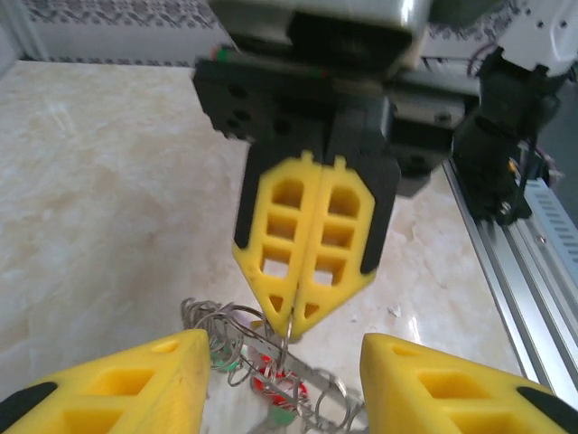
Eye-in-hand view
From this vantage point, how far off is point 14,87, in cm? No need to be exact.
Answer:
Roughly 58 cm
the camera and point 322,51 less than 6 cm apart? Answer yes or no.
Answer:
No
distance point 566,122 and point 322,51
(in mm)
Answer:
Roughly 636 mm
